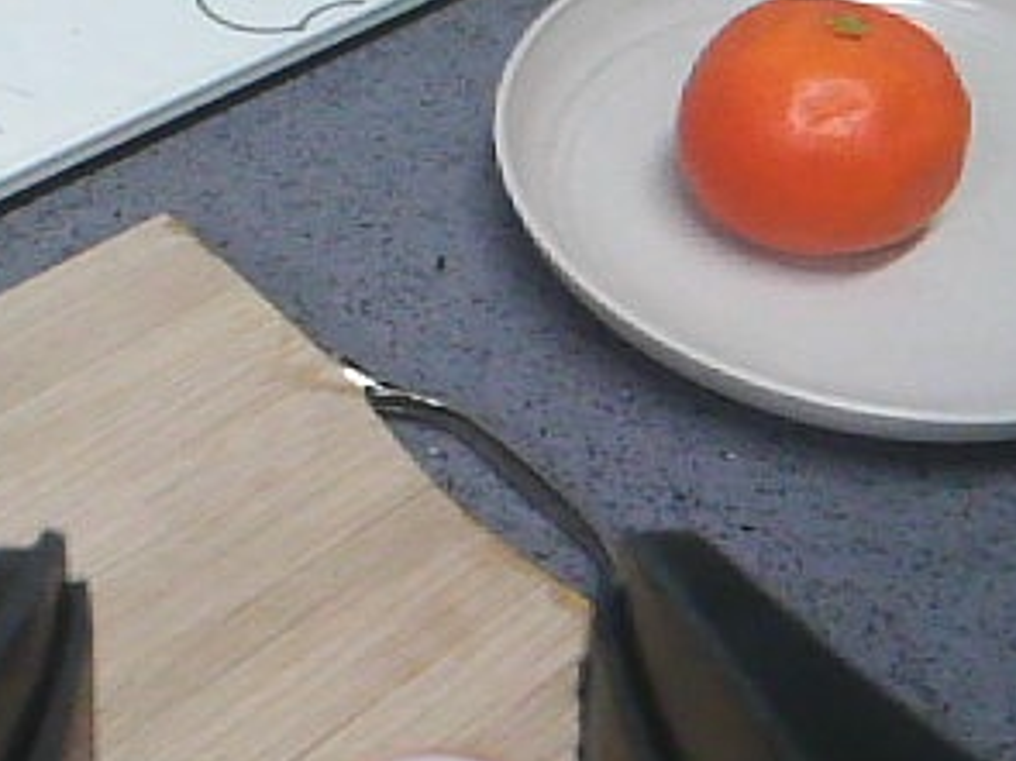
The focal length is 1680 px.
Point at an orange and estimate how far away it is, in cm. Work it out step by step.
Position in the image: (824, 129)
Edge pixels: (680, 127), (969, 127)
Size in the image = 969 - 680 = 289 px
Physical size ~ 7.0 cm
Distance from the camera = focal length * physical size / size in the image = 1680 * 7.0 / 289 = 40.7 cm
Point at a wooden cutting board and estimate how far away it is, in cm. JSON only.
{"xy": [311, 618], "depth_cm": 34.8}
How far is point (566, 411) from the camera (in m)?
0.41
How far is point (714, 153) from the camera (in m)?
0.43
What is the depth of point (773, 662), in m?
0.10
